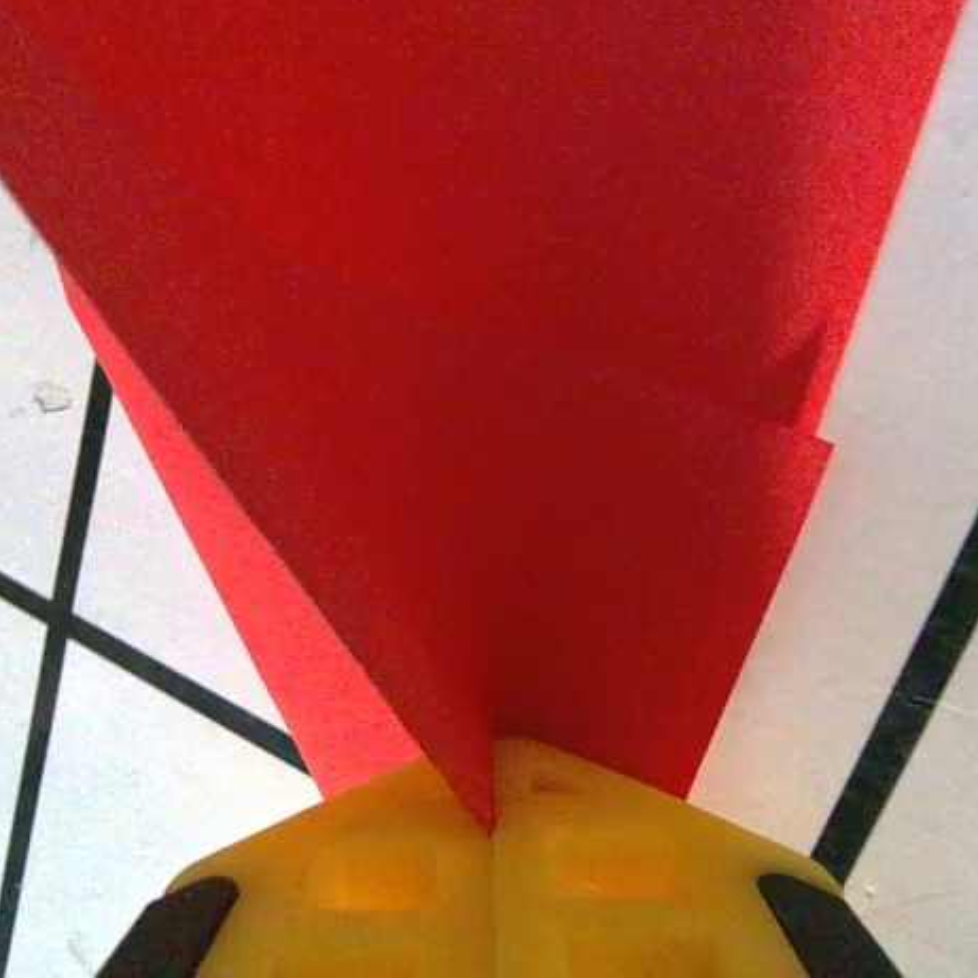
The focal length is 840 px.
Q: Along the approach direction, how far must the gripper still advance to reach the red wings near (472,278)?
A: 1.6 centimetres.
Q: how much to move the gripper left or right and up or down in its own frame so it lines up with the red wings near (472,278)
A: Left: 0.2 centimetres, up: 5.3 centimetres.
